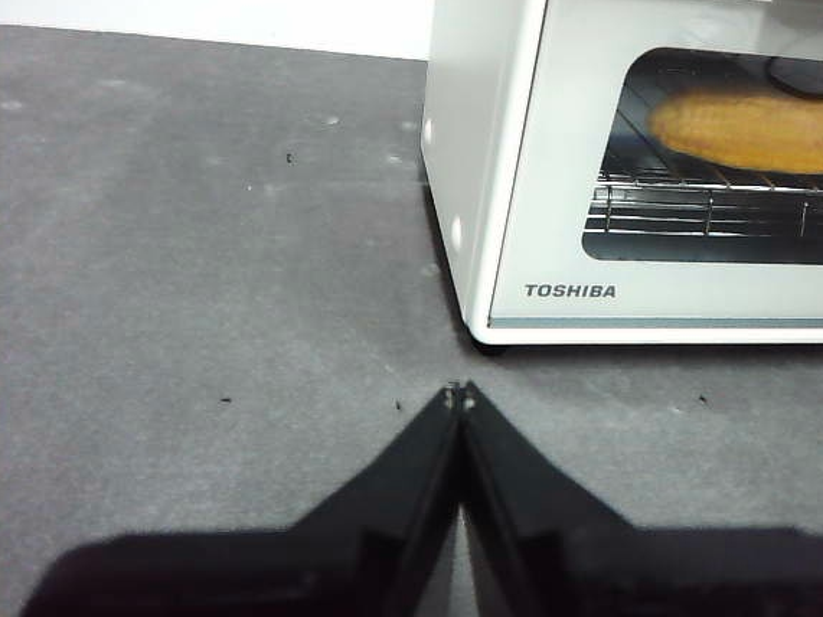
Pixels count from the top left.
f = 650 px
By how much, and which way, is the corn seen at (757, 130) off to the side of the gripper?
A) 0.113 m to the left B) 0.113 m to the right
B
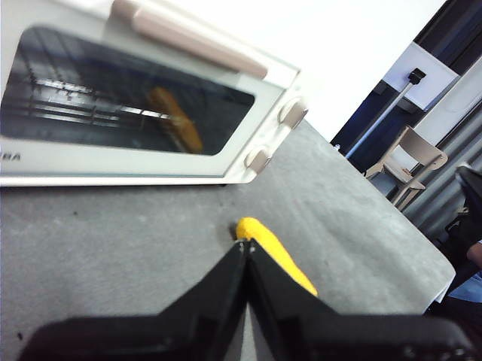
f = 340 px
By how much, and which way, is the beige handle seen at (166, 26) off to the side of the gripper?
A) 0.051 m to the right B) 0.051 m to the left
B
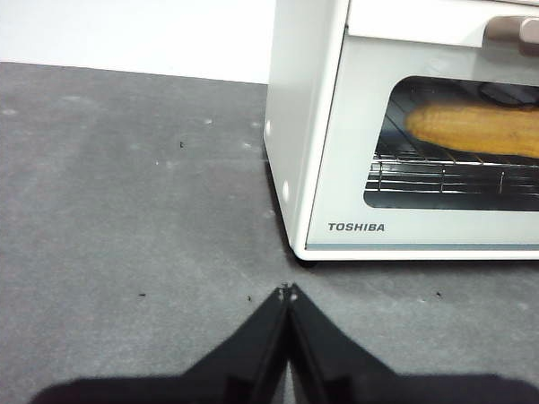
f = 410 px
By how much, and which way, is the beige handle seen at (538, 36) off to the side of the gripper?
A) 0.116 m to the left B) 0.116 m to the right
B
